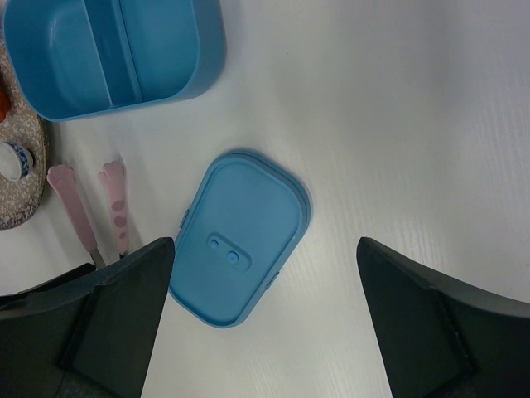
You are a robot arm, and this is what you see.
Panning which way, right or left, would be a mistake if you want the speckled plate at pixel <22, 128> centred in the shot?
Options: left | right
right
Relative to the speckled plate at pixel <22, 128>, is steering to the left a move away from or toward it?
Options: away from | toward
toward
